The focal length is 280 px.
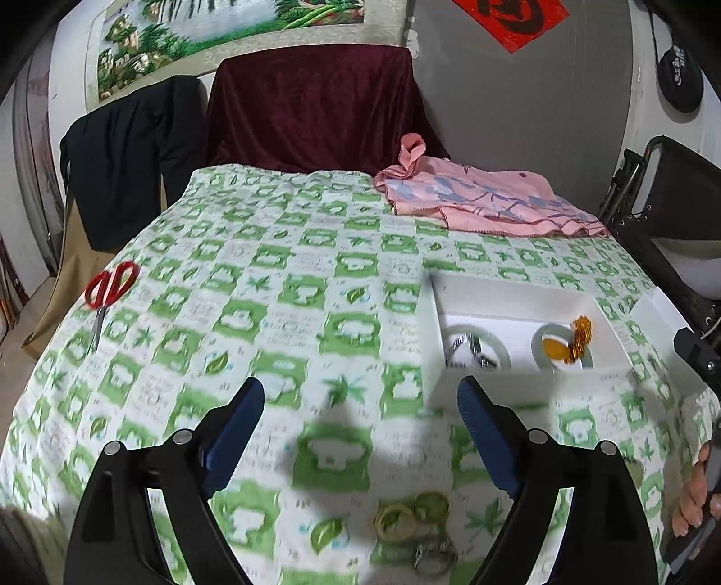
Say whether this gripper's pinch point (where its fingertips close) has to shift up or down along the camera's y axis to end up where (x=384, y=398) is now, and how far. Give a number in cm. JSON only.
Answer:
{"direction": "down", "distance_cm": 2.7}

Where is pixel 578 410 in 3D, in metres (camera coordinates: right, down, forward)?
(0.181, 0.087, 0.166)

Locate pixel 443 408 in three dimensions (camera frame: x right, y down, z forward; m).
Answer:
(0.055, 0.070, 0.174)

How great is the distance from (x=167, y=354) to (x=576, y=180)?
1.065 metres

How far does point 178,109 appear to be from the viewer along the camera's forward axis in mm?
475

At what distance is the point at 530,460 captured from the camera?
0.192 ft

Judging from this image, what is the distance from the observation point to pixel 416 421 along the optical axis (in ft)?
0.545

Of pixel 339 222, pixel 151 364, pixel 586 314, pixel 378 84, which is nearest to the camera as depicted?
pixel 151 364

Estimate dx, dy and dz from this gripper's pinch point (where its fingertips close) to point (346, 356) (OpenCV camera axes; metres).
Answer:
(-0.011, 0.002, 0.071)

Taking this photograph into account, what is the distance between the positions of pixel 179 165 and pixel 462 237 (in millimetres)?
710

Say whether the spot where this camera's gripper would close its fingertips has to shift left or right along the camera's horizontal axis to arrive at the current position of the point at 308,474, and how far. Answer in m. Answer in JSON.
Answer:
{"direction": "left", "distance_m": 0.031}

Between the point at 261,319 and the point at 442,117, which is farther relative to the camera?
the point at 442,117

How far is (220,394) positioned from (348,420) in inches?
3.55

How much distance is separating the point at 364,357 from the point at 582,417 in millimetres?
193

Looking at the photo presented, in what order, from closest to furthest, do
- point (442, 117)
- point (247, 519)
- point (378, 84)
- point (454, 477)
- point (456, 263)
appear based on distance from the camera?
1. point (247, 519)
2. point (454, 477)
3. point (456, 263)
4. point (378, 84)
5. point (442, 117)

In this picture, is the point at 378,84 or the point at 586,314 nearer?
the point at 586,314

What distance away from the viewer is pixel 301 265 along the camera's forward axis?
0.282m

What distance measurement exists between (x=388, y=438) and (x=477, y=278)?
142 millimetres

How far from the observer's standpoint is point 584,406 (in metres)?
0.167

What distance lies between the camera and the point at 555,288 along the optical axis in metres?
0.212

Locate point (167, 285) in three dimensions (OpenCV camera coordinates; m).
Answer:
(-0.211, -0.022, 0.247)

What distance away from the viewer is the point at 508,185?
60.0 cm

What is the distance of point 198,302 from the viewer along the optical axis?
232mm

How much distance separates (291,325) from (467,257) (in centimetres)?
22.0

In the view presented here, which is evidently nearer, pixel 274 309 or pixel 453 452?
pixel 453 452

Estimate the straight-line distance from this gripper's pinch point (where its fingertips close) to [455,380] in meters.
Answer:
0.059

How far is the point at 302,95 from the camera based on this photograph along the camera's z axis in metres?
0.420
